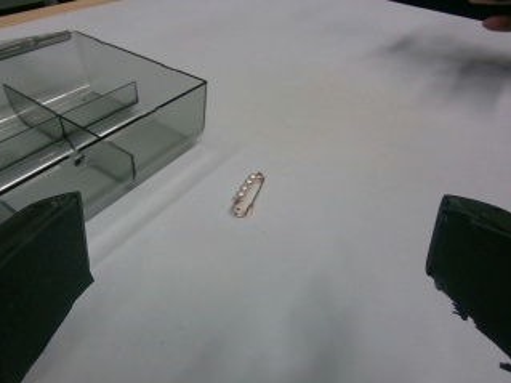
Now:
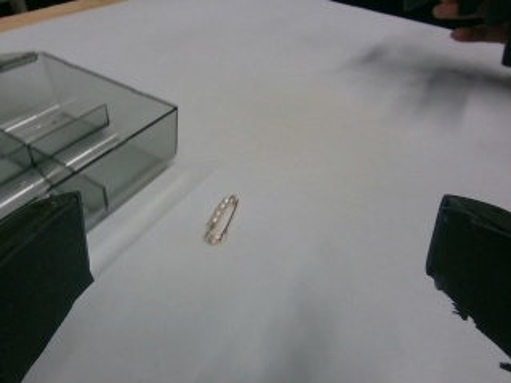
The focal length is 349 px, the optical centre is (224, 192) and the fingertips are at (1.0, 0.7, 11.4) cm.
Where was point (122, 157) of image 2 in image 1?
[150, 130]
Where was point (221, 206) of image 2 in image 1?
[247, 182]
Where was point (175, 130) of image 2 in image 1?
[204, 104]
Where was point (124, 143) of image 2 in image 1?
[152, 113]
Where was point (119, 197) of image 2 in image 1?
[146, 169]
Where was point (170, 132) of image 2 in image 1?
[199, 105]
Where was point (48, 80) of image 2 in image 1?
[80, 59]
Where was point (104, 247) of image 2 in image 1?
[130, 217]
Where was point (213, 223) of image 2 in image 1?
[239, 197]
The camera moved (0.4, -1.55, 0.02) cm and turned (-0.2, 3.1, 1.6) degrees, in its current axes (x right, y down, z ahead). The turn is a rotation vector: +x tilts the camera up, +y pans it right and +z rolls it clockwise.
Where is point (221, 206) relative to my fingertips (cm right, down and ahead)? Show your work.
In image 1: (247, 182)
Lens distortion: small
Without the rotation = (247, 182) rotated by (0.2, -3.1, -1.6) degrees = (228, 180)
Disparity in y = 180 - 206 = -26 px
Pixels from centre = 180 - 192 = -12 px
Depth = (focal length * move down - pixels from centre * move ahead) / disparity = (349 * (-1.55) - (-12) * 0.02) / (-26) = (-540.95 - (-0.24)) / (-26) = -540.71 / (-26) = 20.8 cm
Right of the camera = (x - centre x) * depth / focal length = (221 - 224) * 20.8 / 349 = -0.2 cm
Down from the camera = (y - centre y) * depth / focal length = (206 - 192) * 20.8 / 349 = 0.8 cm
Offset = (right, down, depth) - fingertips = (-0.2, 0.8, 20.8) - (1.0, 0.7, 11.4) = (-1.2, 0.1, 9.4) cm
Would the fingertips close on that exact spot? no
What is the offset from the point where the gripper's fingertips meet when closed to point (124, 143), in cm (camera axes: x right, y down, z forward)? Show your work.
In image 1: (152, 113)
Lens distortion: small
Without the rotation = (152, 113) rotated by (0.2, -3.1, -1.6) degrees = (130, 113)
Disparity in y = 113 - 143 = -30 px
Pixels from centre = 113 - 192 = -79 px
Depth = (focal length * move down - pixels from centre * move ahead) / disparity = (349 * (-1.55) - (-79) * 0.02) / (-30) = (-540.95 - (-1.58)) / (-30) = -539.37 / (-30) = 18.0 cm
Right of the camera = (x - centre x) * depth / focal length = (124 - 224) * 18.0 / 349 = -5.2 cm
Down from the camera = (y - centre y) * depth / focal length = (143 - 192) * 18.0 / 349 = -2.5 cm
Offset = (right, down, depth) - fingertips = (-5.2, -2.5, 18.0) - (1.0, 0.7, 11.4) = (-6.2, -3.2, 6.6) cm
Would the fingertips close on that exact spot? no
